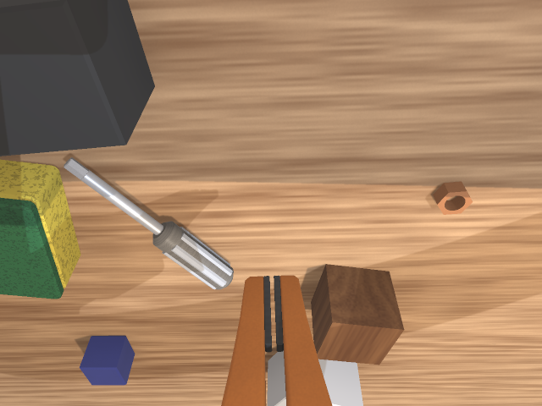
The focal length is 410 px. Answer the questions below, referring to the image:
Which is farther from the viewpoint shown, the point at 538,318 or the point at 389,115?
the point at 538,318

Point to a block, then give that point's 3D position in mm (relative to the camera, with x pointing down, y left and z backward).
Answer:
[69,75], at (-41, 64, -131)

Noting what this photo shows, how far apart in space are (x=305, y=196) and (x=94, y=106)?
0.12 metres

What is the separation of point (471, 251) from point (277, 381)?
0.18 metres

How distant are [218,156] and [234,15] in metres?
0.07

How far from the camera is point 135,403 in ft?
1.37

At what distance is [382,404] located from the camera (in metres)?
0.41

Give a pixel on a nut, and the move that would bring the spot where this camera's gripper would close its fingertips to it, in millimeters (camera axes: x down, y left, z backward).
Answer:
(454, 203), offset (-28, -101, -76)

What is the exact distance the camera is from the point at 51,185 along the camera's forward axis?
8.24 inches

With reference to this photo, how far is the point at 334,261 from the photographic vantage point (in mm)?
267

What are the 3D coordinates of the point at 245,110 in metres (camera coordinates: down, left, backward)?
(-0.044, 0.012, -0.194)

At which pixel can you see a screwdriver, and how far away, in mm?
[164,234], 231 mm

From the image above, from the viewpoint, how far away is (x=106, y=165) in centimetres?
21.7

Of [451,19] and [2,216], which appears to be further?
[2,216]

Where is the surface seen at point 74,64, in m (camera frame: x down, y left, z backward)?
(-0.043, 0.061, -0.128)

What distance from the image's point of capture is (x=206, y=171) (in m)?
0.22

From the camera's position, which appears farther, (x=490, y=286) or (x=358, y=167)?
(x=490, y=286)

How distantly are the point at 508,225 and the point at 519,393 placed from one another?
0.805 ft

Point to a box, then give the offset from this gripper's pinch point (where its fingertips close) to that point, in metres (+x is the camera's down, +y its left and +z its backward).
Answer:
[334, 377], offset (0.112, -0.051, -0.178)

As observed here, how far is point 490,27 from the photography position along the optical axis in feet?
0.55

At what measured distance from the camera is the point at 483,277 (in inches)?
10.83
